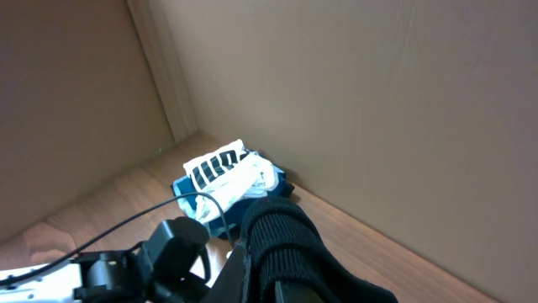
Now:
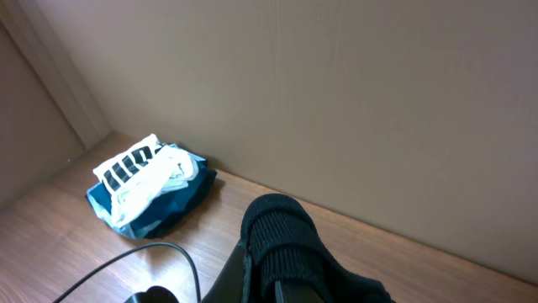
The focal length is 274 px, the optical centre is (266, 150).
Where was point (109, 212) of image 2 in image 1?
[193, 206]
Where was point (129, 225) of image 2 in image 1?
[208, 223]
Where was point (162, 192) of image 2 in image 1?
[243, 197]
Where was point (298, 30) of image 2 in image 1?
[426, 59]
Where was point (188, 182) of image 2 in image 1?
[268, 192]
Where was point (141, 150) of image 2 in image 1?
[228, 153]
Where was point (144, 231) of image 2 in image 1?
[219, 231]
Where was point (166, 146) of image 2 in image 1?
[250, 153]
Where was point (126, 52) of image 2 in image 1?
[232, 61]
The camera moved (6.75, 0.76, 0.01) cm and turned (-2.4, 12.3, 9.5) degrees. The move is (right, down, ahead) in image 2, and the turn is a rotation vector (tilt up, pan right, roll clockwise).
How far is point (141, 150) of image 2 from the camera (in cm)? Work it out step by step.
Match in image 1: (228, 153)
Lens distortion: small
Corrected for the turn = (228, 153) rotated by (2.4, -12.3, -9.5) degrees = (166, 153)
Shift in x = 166 - 141 = 25 px
Pixels from centre = 166 - 266 = -100 px
Depth = (focal length * move right - pixels from centre * move ahead) / shift = (274 * 6.75 - (-100) * 0.01) / 25 = (1849.5 - (-1)) / 25 = 1850.5 / 25 = 74.0 cm
